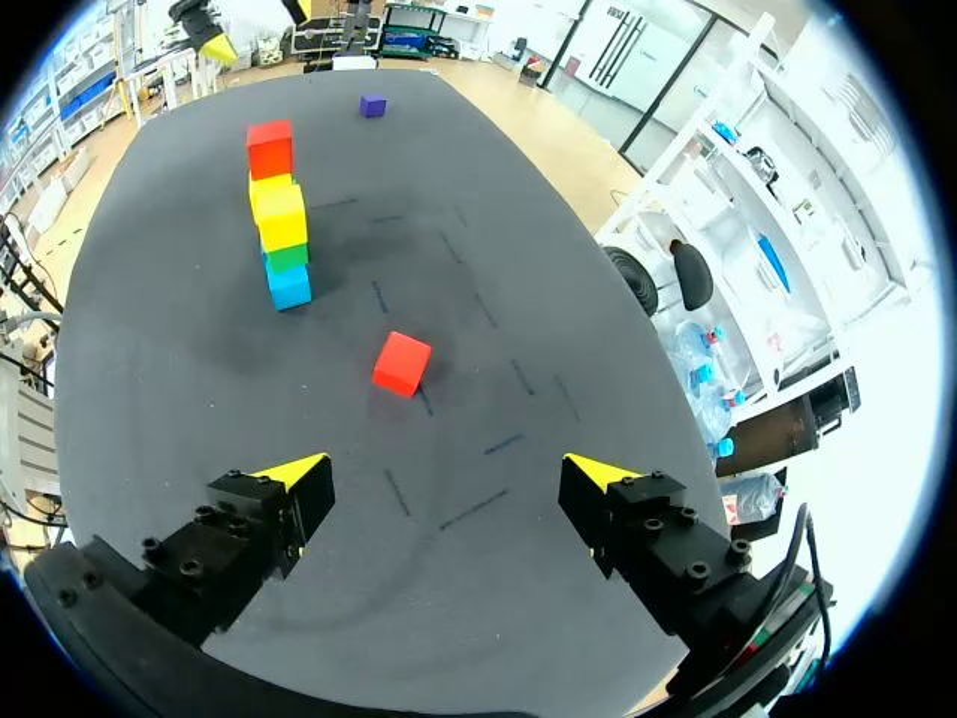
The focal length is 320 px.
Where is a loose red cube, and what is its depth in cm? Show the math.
Location: (401, 365)
Edges: (378, 355), (424, 374)
Apparent span = √((424 − 378)² + (374 − 355)²) = 50 px
Physical span ≈ 3.2 cm
Depth = focal length × physical span / apparent span = 320 × 3.2 / 50 = 20.5 cm
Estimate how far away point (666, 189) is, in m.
1.030
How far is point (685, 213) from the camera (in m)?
0.997
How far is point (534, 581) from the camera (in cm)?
18.9
